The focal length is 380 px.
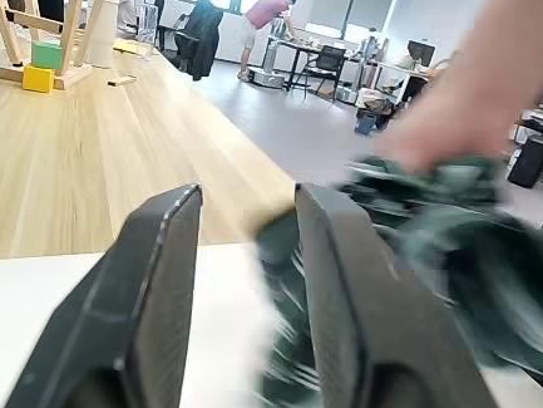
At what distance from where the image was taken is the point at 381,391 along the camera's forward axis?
2.36 inches

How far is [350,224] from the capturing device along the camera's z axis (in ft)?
0.24

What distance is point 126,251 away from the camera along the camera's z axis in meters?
0.06

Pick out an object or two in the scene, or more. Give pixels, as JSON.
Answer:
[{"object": "bunched dark green striped T-shirt", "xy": [423, 269]}]

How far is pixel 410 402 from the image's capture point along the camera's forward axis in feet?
0.19

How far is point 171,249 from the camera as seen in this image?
0.231 ft

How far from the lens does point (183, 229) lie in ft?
0.26

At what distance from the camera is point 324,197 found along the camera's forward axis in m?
0.08
